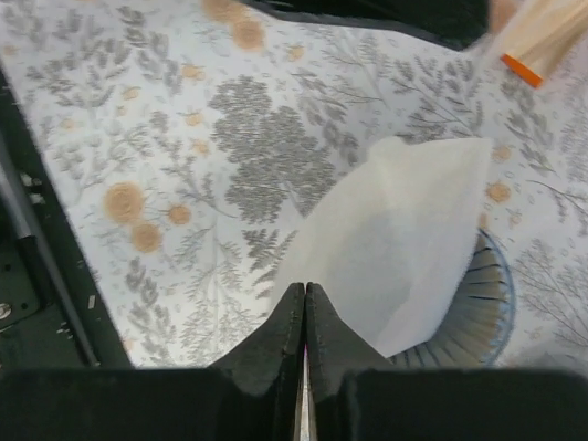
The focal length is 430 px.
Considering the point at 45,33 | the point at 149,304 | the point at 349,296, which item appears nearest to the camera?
the point at 349,296

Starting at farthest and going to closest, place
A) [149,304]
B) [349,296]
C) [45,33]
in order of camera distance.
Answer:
[45,33], [149,304], [349,296]

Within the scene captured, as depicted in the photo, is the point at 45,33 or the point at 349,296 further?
the point at 45,33

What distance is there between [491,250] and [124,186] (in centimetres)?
34.1

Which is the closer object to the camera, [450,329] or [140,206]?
[450,329]

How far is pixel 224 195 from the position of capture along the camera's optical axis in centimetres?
41.9

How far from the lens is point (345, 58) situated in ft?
1.39

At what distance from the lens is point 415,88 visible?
16.42 inches

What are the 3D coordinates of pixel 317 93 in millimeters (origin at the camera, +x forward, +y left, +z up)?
(422, -23, 122)

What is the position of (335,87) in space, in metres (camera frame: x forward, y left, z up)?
(0.421, -0.040, 0.128)

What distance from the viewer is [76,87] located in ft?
1.43

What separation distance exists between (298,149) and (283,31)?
0.12 meters

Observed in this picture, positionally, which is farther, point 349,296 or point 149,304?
point 149,304

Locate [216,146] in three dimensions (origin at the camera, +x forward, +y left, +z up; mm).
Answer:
(423, 75, 71)

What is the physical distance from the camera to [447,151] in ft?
0.63

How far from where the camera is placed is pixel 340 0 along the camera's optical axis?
0.12 meters

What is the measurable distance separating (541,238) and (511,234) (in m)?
0.03

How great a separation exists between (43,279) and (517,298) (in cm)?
45.4

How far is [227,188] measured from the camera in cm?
41.9

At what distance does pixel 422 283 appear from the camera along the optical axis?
213mm

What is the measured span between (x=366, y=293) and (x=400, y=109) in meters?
0.26

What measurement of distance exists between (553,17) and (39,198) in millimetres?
498

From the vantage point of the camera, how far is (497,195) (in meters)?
0.41
